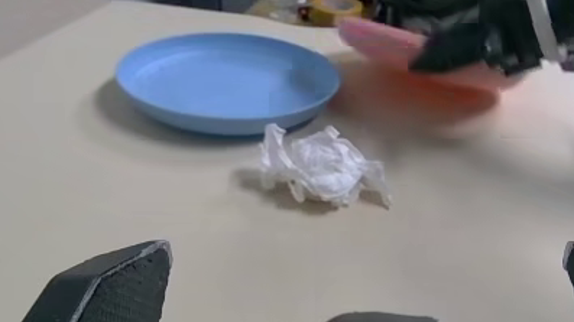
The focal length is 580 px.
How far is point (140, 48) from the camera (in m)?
0.534
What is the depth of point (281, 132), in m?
0.394
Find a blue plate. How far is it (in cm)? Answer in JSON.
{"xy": [204, 84], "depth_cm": 51.7}
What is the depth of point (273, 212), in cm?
37.6
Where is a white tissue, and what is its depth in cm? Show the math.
Location: (323, 168)
Opposite edges: (260, 164), (382, 167)
Apparent size = √((382 − 260)² + (167 − 164)²) = 122 px
True size ≈ 8.3 cm
Depth = focal length × true size ÷ apparent size = 580 × 8.3 ÷ 122 = 39.5 cm
